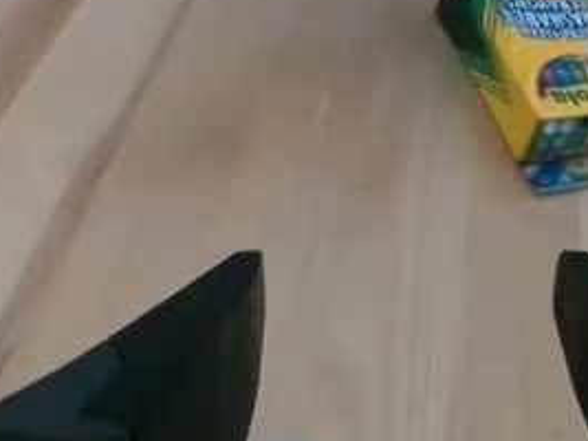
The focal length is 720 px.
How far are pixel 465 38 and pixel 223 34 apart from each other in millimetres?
110

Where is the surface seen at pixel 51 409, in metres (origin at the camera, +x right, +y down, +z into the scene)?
(-0.020, 0.016, 0.064)

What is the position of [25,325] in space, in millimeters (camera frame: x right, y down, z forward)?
(-84, 32, 234)

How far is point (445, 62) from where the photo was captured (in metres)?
0.327

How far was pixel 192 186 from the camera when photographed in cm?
27.1

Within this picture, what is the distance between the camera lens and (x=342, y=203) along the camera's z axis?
0.898 ft

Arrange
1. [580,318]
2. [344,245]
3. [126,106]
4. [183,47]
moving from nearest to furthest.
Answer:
[580,318] → [344,245] → [126,106] → [183,47]

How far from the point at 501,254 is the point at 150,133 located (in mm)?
143

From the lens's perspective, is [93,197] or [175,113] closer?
[93,197]

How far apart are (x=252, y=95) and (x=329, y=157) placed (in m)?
0.045

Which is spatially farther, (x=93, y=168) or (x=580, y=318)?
(x=93, y=168)

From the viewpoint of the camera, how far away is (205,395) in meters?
0.078

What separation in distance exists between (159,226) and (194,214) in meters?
0.013

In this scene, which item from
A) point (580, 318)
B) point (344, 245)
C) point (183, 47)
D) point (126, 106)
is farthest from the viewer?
point (183, 47)

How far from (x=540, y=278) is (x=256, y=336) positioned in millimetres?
191

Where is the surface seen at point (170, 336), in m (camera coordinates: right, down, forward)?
(-0.013, 0.012, 0.078)

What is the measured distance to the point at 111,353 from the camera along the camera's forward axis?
7.4 centimetres

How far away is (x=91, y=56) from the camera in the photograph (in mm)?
303

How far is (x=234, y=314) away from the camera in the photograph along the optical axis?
0.285 feet

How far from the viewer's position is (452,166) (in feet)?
0.953

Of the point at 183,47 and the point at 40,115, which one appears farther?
the point at 183,47

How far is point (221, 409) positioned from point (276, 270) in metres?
0.170

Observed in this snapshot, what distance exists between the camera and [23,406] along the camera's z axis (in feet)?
0.211
